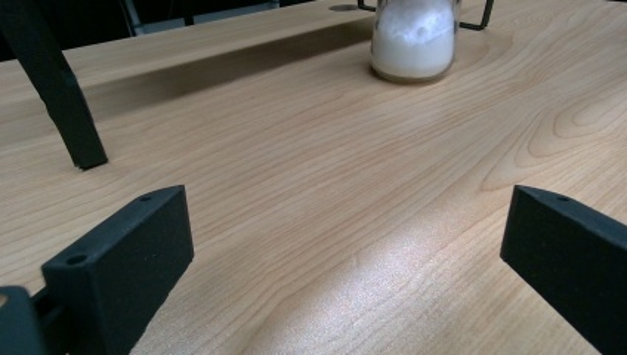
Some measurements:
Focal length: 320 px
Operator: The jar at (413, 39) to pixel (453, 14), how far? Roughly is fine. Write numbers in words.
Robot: five centimetres
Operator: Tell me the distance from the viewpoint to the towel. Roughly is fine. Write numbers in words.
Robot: no towel visible
